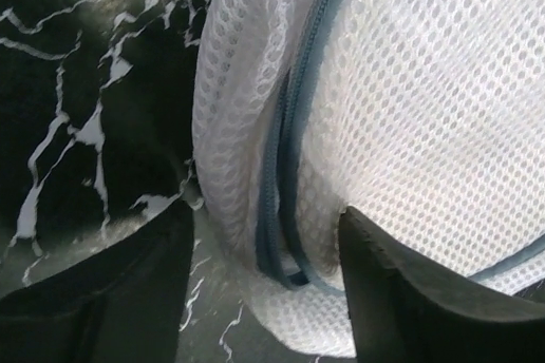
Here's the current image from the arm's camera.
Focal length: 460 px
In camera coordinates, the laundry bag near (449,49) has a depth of 0.127 m.
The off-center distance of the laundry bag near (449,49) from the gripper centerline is 0.052 m right.
